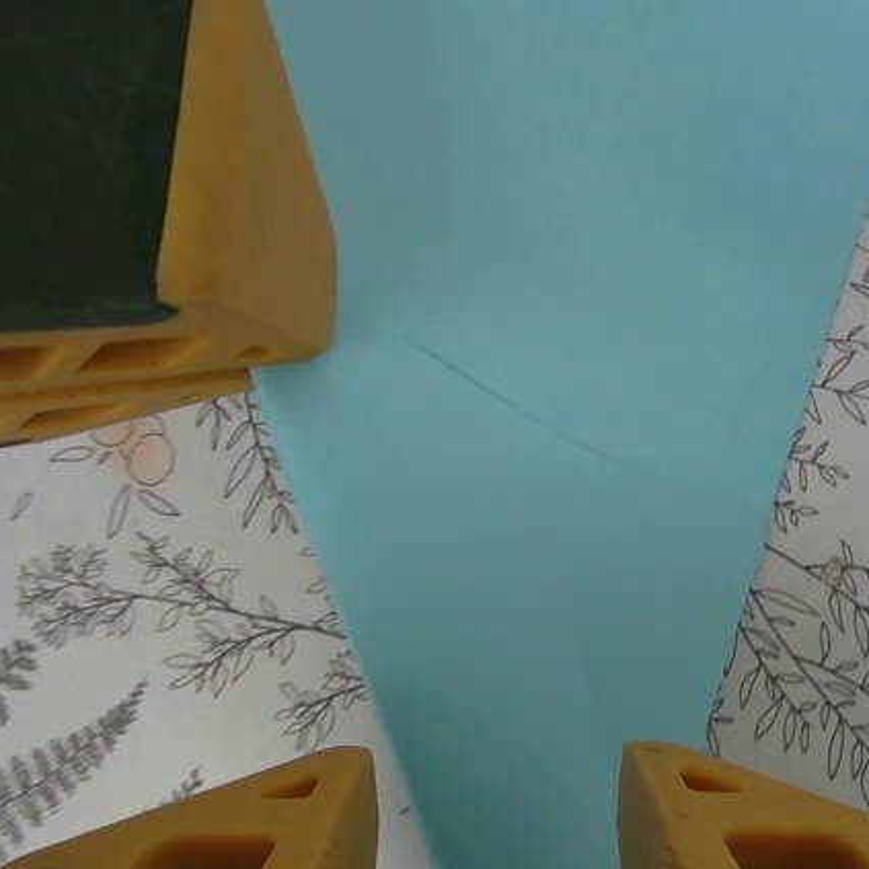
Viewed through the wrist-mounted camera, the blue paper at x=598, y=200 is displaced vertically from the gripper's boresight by 55 mm up.
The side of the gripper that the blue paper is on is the right.
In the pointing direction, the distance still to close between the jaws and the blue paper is 84 mm.
